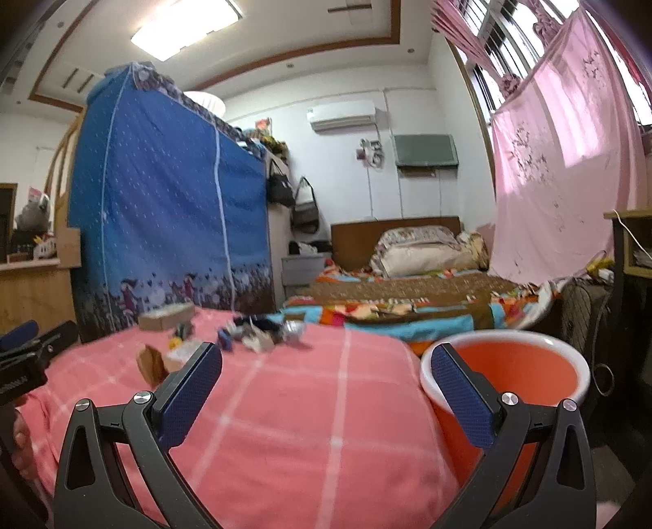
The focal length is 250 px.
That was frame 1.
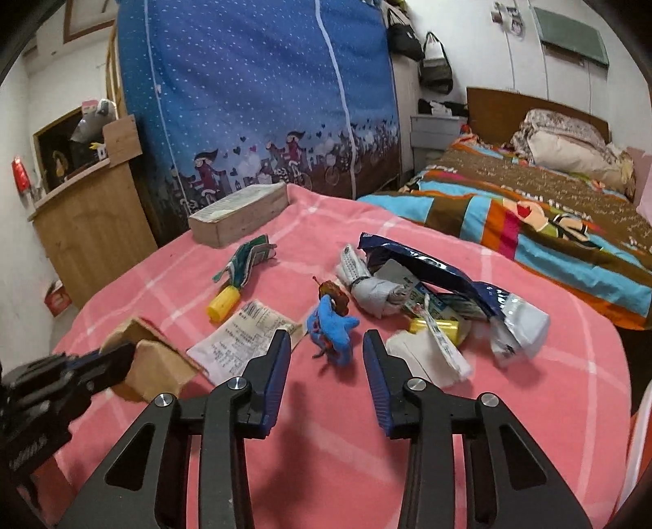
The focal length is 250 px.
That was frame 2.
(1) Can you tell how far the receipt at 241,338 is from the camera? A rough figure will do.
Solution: 15 cm
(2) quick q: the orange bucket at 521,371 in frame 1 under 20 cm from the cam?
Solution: nope
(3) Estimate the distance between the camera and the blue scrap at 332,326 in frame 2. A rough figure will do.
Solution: 13 cm
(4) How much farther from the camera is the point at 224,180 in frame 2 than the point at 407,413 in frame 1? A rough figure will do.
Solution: 49 cm
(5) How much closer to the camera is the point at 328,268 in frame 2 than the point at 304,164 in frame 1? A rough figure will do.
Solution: 260 cm
